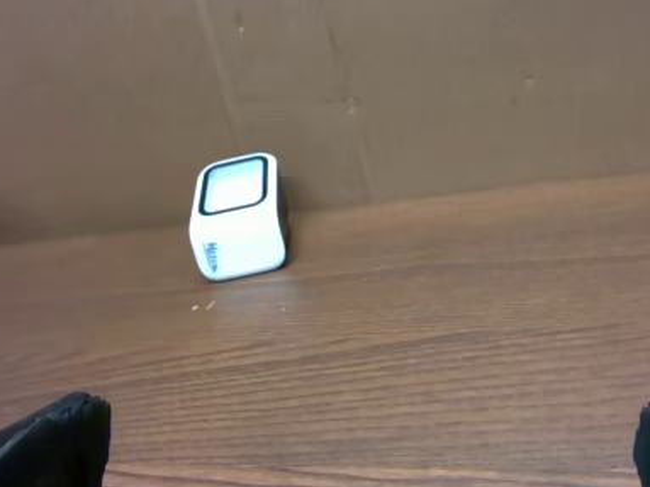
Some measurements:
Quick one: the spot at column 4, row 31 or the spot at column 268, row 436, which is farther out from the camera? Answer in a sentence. The spot at column 4, row 31 is the farther one.
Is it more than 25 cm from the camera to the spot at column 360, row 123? Yes
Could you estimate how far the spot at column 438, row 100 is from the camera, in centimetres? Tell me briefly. Approximately 57.4 cm.
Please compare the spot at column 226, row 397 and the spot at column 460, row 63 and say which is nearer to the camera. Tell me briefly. Going with the spot at column 226, row 397.
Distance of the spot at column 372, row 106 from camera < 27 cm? No
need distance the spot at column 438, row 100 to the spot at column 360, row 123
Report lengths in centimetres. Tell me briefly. Approximately 9.1 cm.
